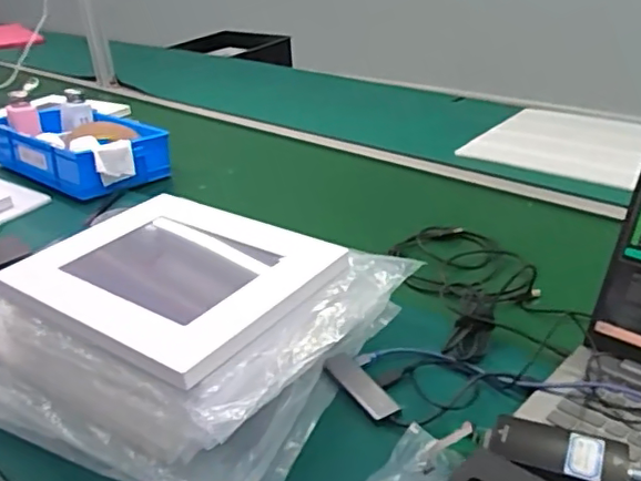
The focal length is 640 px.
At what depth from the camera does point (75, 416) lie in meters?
0.623

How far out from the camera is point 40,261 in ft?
2.393

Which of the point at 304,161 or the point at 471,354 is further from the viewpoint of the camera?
the point at 304,161

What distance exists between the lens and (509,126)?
1313mm

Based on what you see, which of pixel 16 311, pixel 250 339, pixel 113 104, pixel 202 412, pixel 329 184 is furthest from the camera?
pixel 113 104

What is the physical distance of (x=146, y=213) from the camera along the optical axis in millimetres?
824

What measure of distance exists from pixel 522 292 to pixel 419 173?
0.425 meters

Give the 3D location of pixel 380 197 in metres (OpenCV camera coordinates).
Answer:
(0.108, -0.076, 1.151)

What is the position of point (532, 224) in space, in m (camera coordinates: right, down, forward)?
(0.333, -0.025, 1.012)

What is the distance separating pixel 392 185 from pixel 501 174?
0.625ft

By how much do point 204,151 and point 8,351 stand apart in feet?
2.713

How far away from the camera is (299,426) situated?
0.602m

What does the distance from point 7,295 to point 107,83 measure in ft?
5.097

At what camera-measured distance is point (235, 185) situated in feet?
4.269

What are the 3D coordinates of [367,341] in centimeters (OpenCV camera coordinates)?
(5.3, 11.3, 71.3)

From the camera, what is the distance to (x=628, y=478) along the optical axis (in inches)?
19.25

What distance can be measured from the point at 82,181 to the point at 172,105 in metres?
0.653

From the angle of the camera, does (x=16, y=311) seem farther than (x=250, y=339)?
Yes

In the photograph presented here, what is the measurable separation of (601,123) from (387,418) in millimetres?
956

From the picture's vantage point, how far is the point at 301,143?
1363 millimetres

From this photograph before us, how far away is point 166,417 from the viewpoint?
55.4 centimetres

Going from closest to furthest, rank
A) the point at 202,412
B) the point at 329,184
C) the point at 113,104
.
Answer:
the point at 202,412 → the point at 329,184 → the point at 113,104

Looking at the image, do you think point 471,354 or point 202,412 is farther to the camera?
point 471,354
